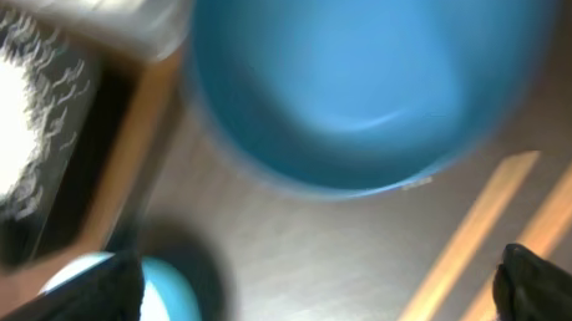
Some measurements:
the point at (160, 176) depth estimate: 32.1 centimeters
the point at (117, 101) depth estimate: 32.5 centimeters
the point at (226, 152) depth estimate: 29.9 centimeters
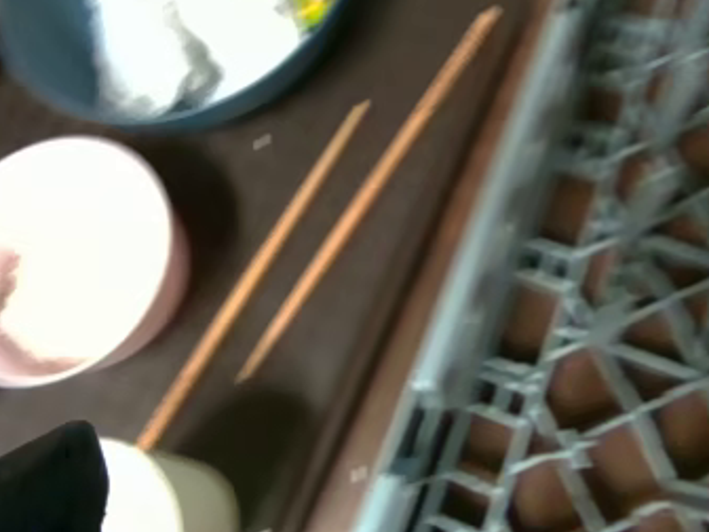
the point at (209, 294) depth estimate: 36.6 centimeters
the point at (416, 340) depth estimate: 33.5 centimeters
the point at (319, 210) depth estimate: 36.6 centimeters
